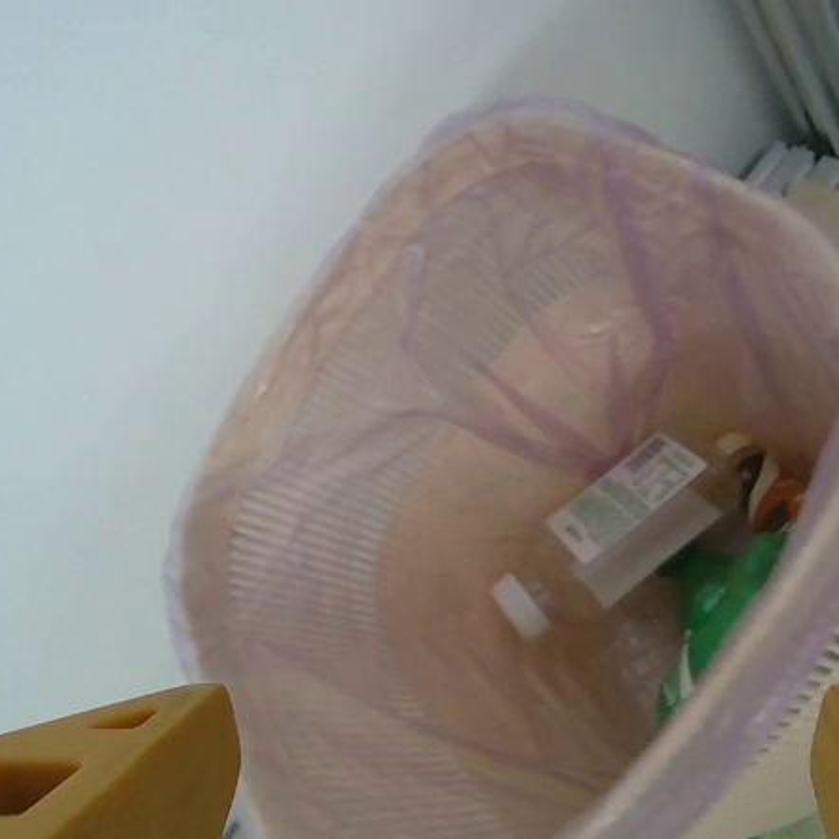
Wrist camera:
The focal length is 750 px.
### Tell me which way, left or right, the TCP should go for the green bottle at pixel x=727, y=587. Use a full sentence.
From the hand's current position, the green bottle at pixel x=727, y=587 is to the right.

### Would a 490 mm advance of the TCP along its approach vector fall short of the green bottle at pixel x=727, y=587? Answer yes or no.
no

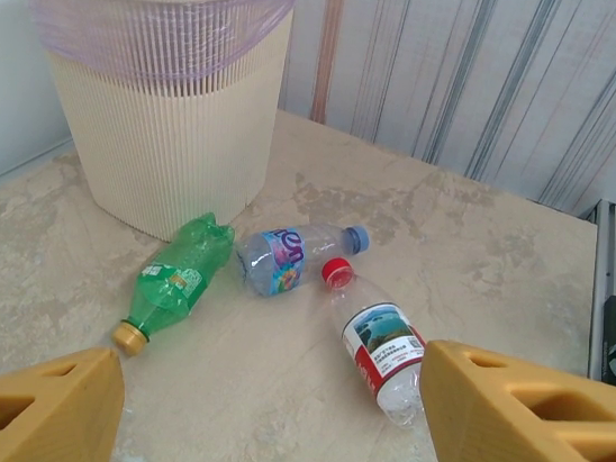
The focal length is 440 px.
### Tell me which way, left or right, the TCP should go for the blue-capped bottle. Use a full sentence.
From the hand's current position, the blue-capped bottle is to the right.

### Would a 700 mm advance of the TCP along its approach vector fall short of the blue-capped bottle? Answer yes or no.
no

